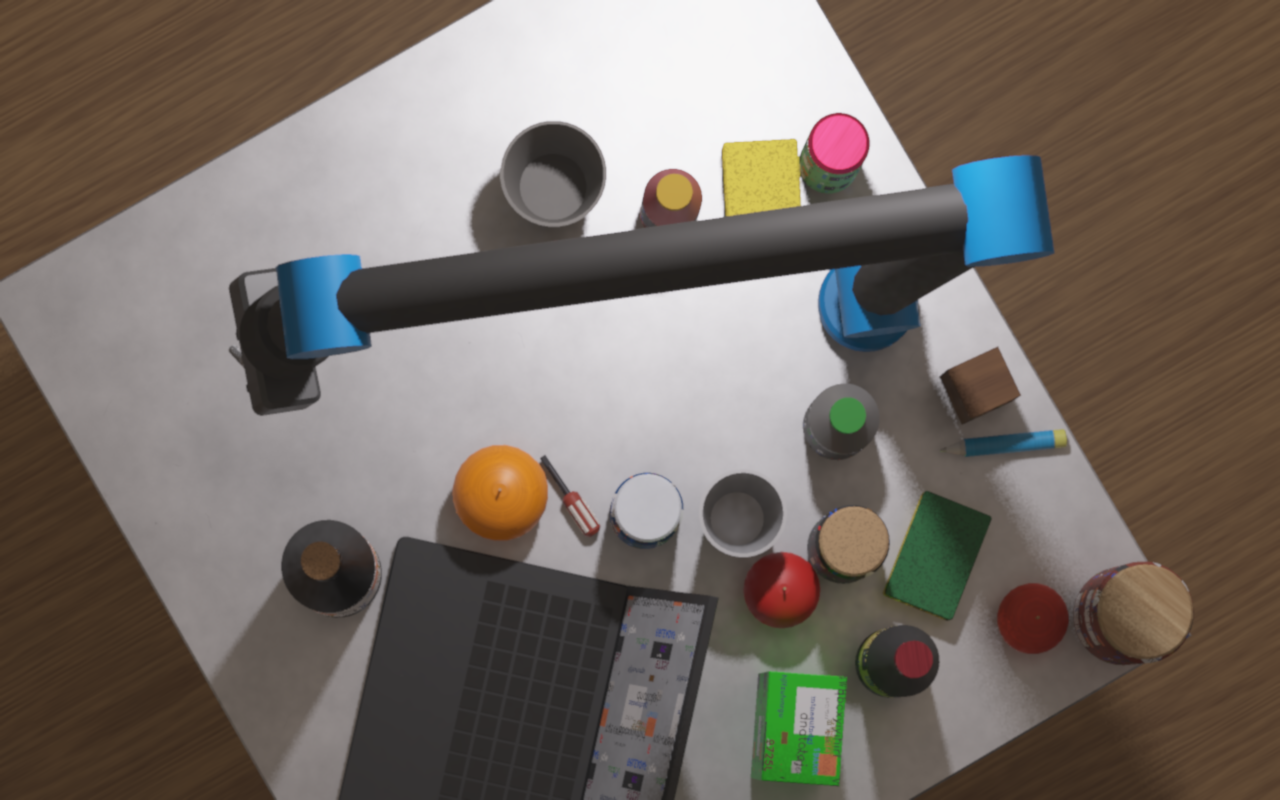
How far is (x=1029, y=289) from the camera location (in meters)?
4.455

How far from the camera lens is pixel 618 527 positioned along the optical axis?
11.304 ft

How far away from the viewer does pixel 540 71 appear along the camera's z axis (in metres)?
3.559

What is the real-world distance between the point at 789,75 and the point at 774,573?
0.443 m

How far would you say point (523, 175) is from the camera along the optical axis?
3548 millimetres

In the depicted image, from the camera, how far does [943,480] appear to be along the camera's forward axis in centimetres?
354.0

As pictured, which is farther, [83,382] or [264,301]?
[83,382]

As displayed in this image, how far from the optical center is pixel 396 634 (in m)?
3.506

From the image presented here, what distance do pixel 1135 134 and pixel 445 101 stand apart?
1162 millimetres

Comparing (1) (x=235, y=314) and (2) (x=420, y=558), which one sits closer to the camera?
(1) (x=235, y=314)

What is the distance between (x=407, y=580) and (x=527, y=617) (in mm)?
108

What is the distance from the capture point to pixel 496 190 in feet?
11.648

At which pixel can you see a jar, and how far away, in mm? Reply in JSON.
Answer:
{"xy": [848, 544], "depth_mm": 3404}

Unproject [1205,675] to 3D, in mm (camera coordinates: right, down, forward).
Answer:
(616, 300, 4426)

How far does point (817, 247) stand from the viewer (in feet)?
9.786

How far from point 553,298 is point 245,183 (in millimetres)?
578

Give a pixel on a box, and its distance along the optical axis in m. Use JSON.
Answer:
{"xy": [798, 728], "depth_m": 3.349}

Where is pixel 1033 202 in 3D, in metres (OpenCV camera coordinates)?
(0.284, -0.143, 2.939)
